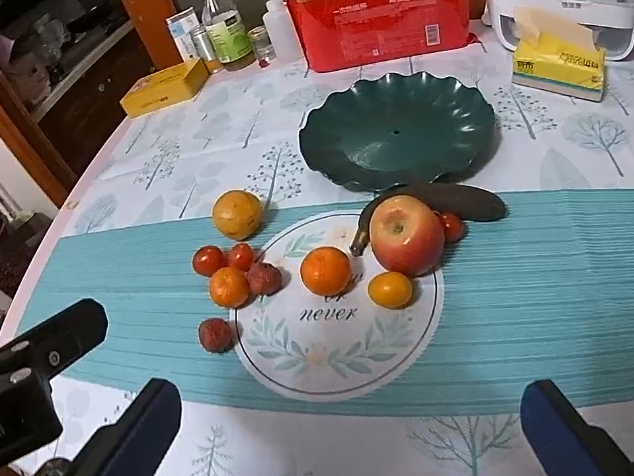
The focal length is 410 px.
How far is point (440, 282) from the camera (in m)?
0.354
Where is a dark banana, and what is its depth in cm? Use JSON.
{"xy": [476, 204], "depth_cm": 36.9}
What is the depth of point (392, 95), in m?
0.531
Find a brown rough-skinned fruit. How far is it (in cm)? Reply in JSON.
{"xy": [215, 332], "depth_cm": 34.6}
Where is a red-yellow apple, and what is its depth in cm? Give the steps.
Pixel: (406, 234)
Opposite edges: (370, 224), (443, 245)
Apparent size = sqrt((443 - 370)**2 + (245 - 224)**2) = 76 px
Physical size ~ 6.5 cm
Distance = focal length * physical size / apparent size = 410 * 6.5 / 76 = 35.1 cm
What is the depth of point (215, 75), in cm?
75.8
